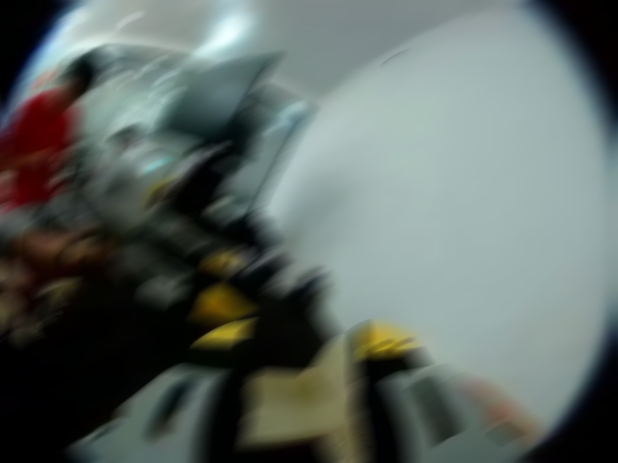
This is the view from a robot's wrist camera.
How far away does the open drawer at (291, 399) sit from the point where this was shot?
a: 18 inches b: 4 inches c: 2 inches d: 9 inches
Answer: d
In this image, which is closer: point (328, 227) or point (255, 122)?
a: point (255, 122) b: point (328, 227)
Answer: b
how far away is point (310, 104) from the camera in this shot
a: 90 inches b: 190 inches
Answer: a
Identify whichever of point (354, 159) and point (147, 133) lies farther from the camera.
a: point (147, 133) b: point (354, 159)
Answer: a
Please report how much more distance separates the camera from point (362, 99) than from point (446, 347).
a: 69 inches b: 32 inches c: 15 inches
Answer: b
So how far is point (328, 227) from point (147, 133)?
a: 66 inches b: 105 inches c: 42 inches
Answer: b
